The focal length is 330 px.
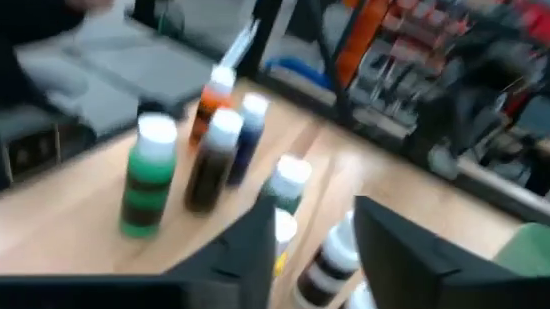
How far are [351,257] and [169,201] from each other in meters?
0.178

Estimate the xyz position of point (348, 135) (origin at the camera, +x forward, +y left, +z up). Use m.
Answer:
(0.595, -0.135, 0.035)

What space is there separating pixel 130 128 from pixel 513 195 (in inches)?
26.80

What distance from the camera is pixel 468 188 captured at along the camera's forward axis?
0.568 m

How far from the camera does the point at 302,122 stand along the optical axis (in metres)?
0.571

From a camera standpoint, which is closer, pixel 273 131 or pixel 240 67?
pixel 273 131

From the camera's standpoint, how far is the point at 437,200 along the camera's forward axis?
0.516 m

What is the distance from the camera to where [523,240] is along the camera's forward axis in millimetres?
243

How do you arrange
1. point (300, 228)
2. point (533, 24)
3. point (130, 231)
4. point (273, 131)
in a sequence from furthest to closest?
point (533, 24), point (273, 131), point (300, 228), point (130, 231)

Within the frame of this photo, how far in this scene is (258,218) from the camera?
0.086 meters

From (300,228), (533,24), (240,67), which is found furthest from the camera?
(533,24)

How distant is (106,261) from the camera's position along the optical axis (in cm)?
24.2

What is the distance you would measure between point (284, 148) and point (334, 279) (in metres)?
0.258

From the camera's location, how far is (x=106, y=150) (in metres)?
0.336

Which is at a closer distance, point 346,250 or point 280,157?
point 346,250

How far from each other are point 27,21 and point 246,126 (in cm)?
50.6

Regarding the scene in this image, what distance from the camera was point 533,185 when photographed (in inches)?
82.67

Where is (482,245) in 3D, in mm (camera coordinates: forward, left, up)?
(450, -294, -129)

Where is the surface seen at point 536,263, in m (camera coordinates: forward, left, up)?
(0.224, -0.185, -0.077)

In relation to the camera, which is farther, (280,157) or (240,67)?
(240,67)

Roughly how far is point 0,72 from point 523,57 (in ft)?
2.717

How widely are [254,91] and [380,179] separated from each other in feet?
0.900

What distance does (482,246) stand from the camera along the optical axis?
0.448 meters
